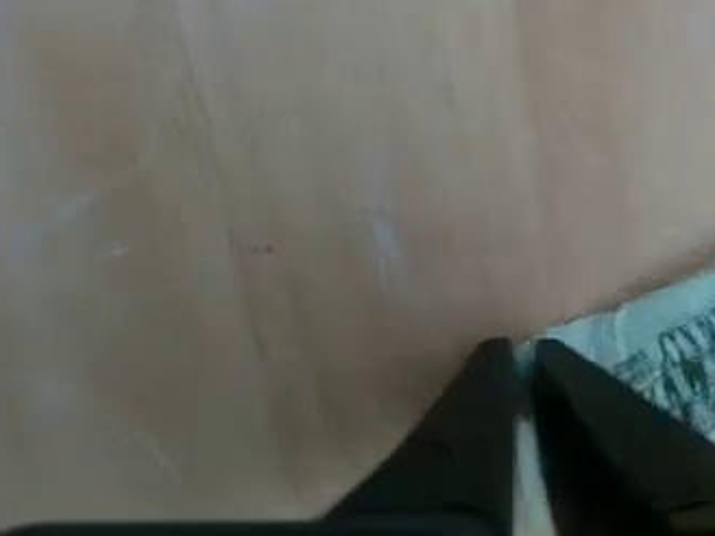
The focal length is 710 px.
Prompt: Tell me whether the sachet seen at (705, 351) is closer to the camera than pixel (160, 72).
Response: No

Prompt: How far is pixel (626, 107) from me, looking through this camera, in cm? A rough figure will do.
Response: 9 cm

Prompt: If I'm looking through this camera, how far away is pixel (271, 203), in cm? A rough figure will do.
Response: 8 cm

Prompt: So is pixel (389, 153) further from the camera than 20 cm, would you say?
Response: No

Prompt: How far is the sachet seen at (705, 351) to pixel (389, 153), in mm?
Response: 60 mm

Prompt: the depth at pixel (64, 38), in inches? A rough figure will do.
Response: 3 in

